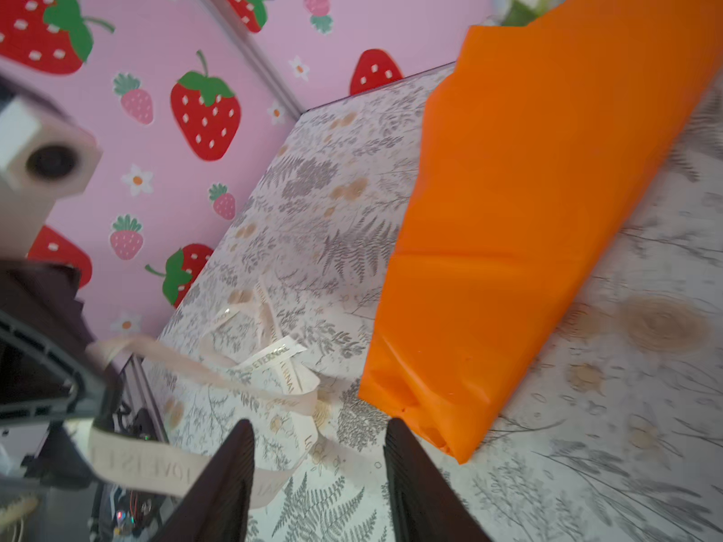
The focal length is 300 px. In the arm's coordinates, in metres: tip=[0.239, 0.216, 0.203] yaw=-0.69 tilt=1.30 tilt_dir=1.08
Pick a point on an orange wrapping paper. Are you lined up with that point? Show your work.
Orange wrapping paper: pixel (566, 100)
Spot straight below the gripper: (481, 509)
Offset right in the picture ≈ 0.185 m
Offset up in the picture ≈ 0.256 m
Picture right, in the arm's axes = (cos(yaw), sin(yaw)) = (cos(-0.69), sin(-0.69)) = (0.771, -0.637)
Picture up, in the arm's axes = (-sin(yaw), cos(yaw)) = (0.637, 0.771)
Move = offset right * picture right + offset up * picture up = 0.185 * (0.771, -0.637) + 0.256 * (0.637, 0.771) = (0.306, 0.080) m
Target = tip + move = (0.239, 0.216) + (0.306, 0.080) = (0.545, 0.296) m
Distance to move = sqrt(0.306^2 + 0.080^2) = 0.316 m
Lined up (within 0.02 m)? 0.316 >= 0.02, so no
